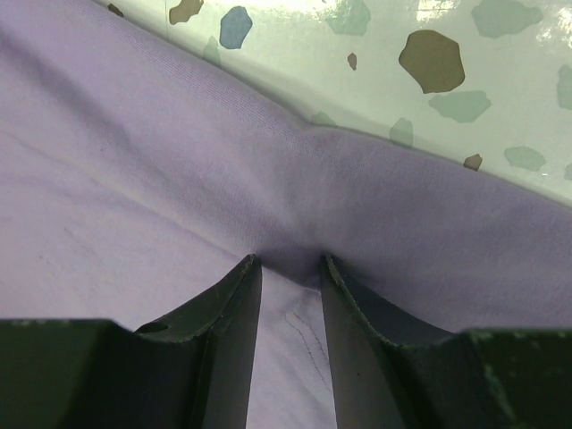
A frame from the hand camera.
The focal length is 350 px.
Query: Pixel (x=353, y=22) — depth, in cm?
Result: About 11.2 centimetres.
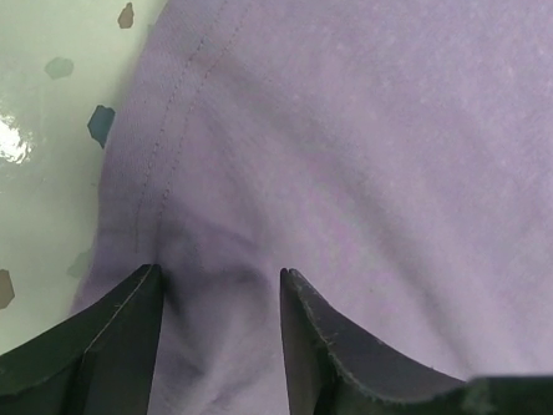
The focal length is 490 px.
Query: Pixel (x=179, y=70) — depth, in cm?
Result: About 13.8 centimetres.
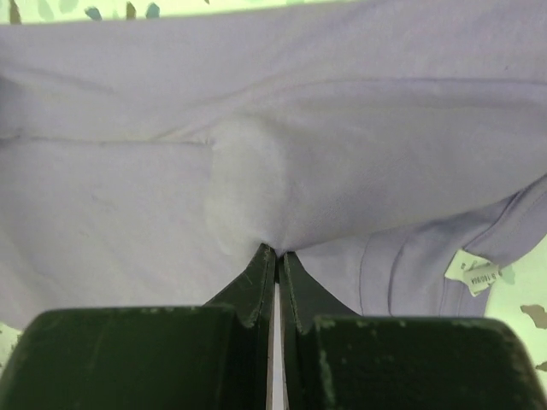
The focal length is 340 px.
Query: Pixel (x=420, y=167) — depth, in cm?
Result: About 19.5 centimetres.
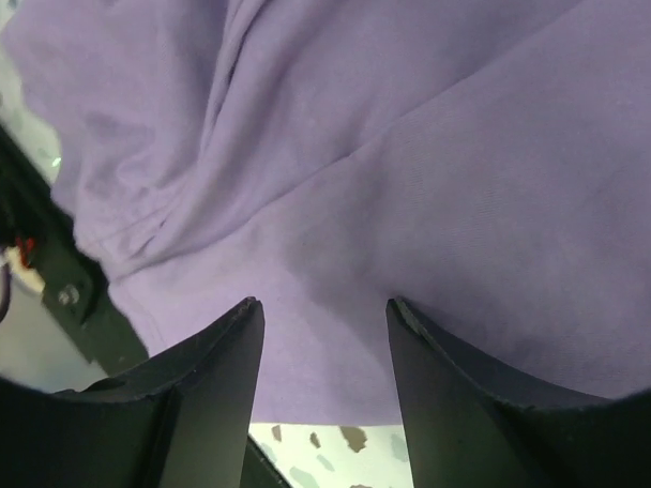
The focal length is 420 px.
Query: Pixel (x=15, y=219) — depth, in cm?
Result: About 27.9 centimetres.
